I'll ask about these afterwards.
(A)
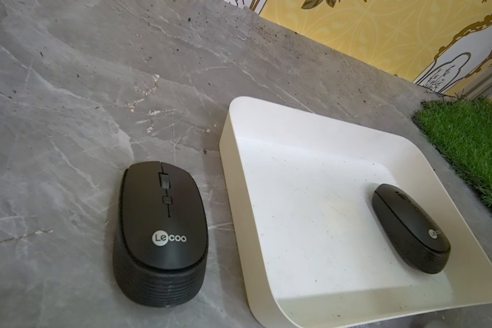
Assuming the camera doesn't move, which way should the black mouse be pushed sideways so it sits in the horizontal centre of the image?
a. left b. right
a. left
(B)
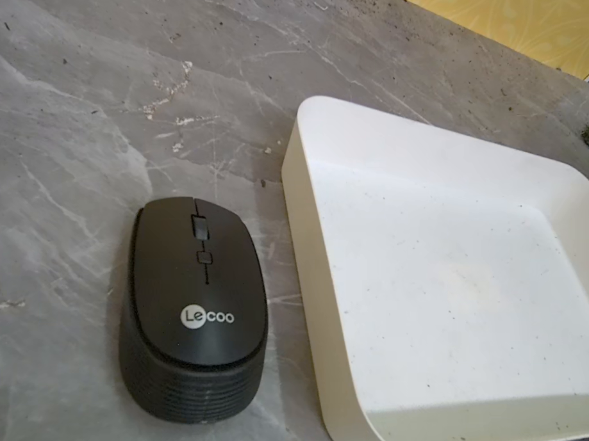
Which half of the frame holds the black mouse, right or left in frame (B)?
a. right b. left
b. left
